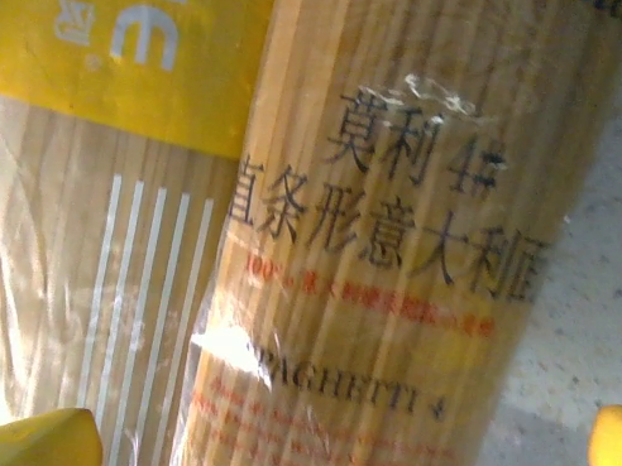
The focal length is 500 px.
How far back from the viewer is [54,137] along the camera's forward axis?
0.122 metres

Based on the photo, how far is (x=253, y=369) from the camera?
106 mm

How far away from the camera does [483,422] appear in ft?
0.359

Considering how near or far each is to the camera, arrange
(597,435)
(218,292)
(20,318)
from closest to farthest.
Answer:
1. (597,435)
2. (218,292)
3. (20,318)

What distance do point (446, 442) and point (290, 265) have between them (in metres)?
0.054

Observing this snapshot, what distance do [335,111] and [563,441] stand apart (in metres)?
0.104

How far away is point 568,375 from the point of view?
0.402ft

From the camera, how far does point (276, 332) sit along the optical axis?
103mm

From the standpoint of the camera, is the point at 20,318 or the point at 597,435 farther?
the point at 20,318

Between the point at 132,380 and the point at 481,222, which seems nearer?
the point at 481,222

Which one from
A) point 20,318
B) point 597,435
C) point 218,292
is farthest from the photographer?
point 20,318

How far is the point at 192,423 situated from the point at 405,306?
5.8cm

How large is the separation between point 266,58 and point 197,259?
5.0 cm

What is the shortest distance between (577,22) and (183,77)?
0.081 metres

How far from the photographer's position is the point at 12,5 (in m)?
0.121

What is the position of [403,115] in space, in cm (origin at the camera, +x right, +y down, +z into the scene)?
(1.8, -2.2, 9.5)

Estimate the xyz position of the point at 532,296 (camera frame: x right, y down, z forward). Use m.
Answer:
(0.047, 0.013, 0.103)

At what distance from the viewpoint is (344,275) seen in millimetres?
101

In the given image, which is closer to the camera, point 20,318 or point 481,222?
point 481,222

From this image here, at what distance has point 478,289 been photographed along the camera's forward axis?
0.327ft

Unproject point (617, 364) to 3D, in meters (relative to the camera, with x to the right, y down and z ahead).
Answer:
(0.077, 0.033, 0.119)

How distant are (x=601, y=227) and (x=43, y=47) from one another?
139mm

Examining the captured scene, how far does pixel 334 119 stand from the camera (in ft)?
0.321
